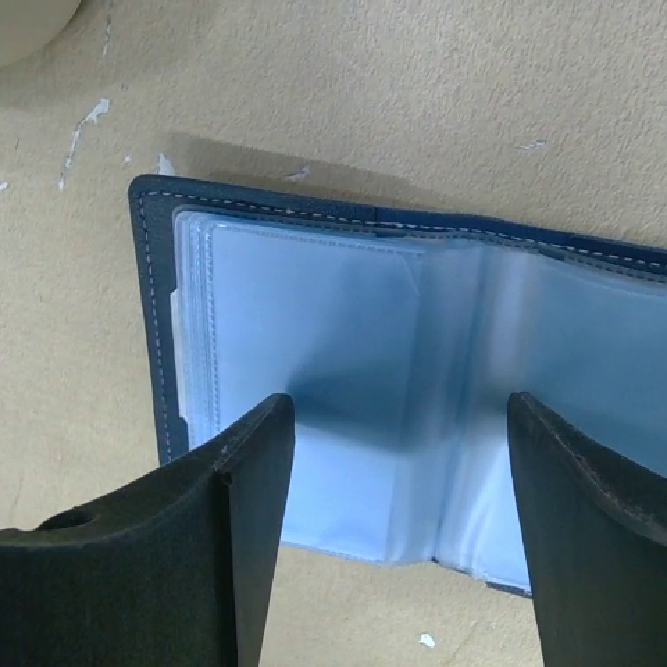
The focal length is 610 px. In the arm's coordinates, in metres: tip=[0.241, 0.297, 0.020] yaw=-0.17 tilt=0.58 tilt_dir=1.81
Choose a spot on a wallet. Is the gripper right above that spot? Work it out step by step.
Wallet: at (392, 313)
Spot straight below the gripper: (399, 405)
Offset right in the picture ≈ -0.001 m
Offset up in the picture ≈ 0.024 m
Picture right, in the arm's axes = (cos(yaw), sin(yaw)) = (cos(-0.17), sin(-0.17)) = (0.986, -0.169)
Picture up, in the arm's axes = (-sin(yaw), cos(yaw)) = (0.169, 0.986)
Move = offset right × picture right + offset up × picture up = -0.001 × (0.986, -0.169) + 0.024 × (0.169, 0.986) = (0.003, 0.024) m
Goal = tip + move = (0.241, 0.297) + (0.003, 0.024) = (0.244, 0.321) m
Distance to move = √(0.003² + 0.024²) = 0.024 m
Lined up (within 0.02 m)? 0.024 ≥ 0.02, so no
